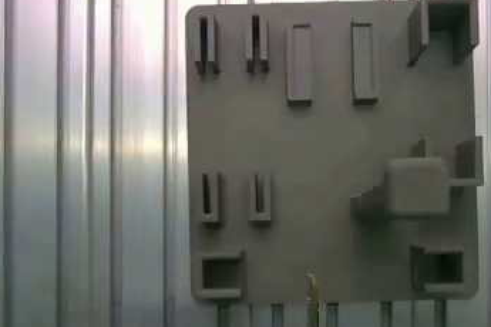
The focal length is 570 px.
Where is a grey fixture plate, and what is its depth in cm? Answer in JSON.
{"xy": [326, 145], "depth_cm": 40.7}
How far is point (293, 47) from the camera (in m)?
0.40
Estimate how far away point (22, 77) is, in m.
0.42
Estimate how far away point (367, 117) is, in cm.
40.6
